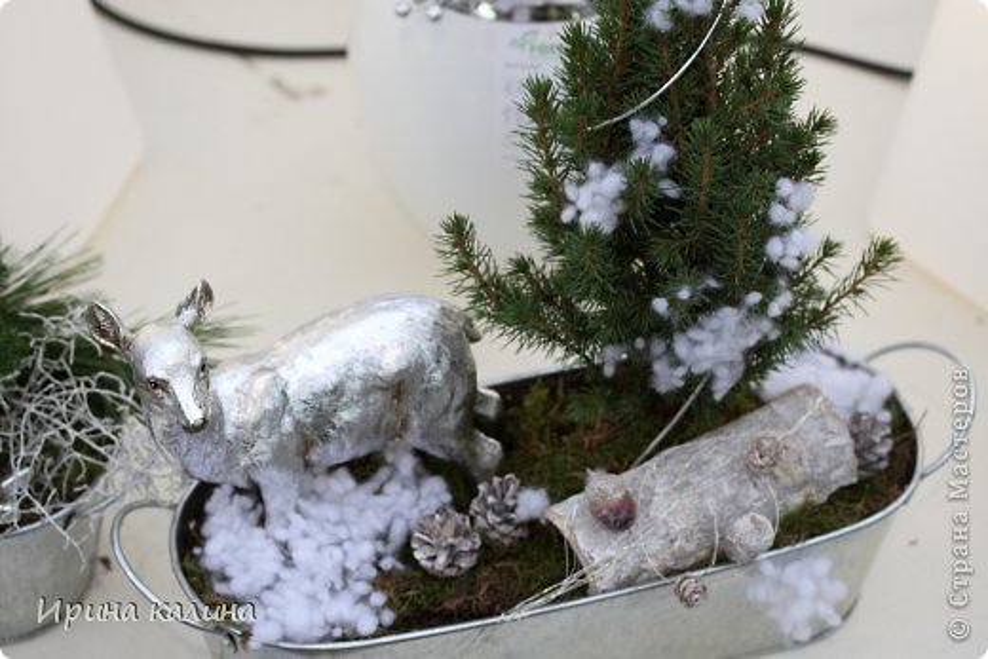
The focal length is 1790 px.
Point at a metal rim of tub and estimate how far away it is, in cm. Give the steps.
Location: (544, 608)
Edges: (149, 601), (962, 441)
Size in pixels = sqrt((962 - 149)^2 + (601 - 441)^2) = 829 px
Actual size: about 39.1 cm
Depth = focal length * actual size / size in pixels = 1790 * 39.1 / 829 = 84.4 cm
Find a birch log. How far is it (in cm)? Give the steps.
Location: (713, 489)
Edges: (580, 561), (846, 428)
Size in pixels = sqrt((846 - 580)^2 + (561 - 428)^2) = 297 px
Actual size: about 13.7 cm
Depth = focal length * actual size / size in pixels = 1790 * 13.7 / 297 = 82.6 cm
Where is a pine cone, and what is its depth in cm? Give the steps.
Location: (445, 544)
Edges: (428, 515), (462, 572)
Size in pixels = sqrt((462 - 428)^2 + (572 - 515)^2) = 66 px
Actual size: about 3.0 cm
Depth = focal length * actual size / size in pixels = 1790 * 3.0 / 66 = 81.4 cm
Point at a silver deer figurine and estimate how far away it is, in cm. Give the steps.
Location: (308, 392)
Edges: (141, 395), (494, 395)
Size in pixels = 494 - 141 = 353 px
Actual size: about 15.6 cm
Depth = focal length * actual size / size in pixels = 1790 * 15.6 / 353 = 79.1 cm
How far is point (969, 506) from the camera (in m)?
0.95
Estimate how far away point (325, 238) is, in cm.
115.1
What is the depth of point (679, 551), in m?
0.80
